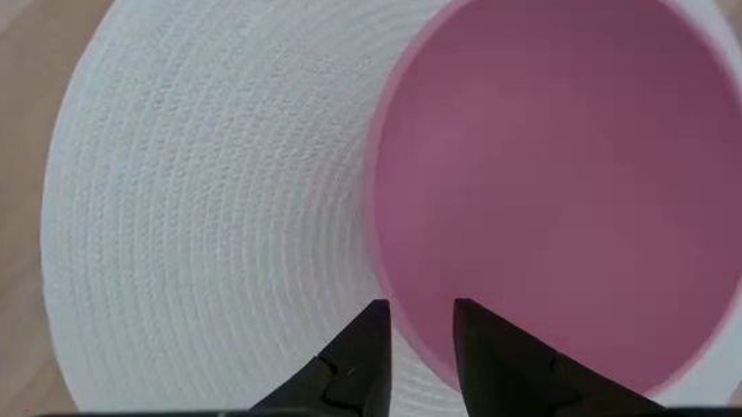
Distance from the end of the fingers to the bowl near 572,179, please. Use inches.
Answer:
~4.3 inches
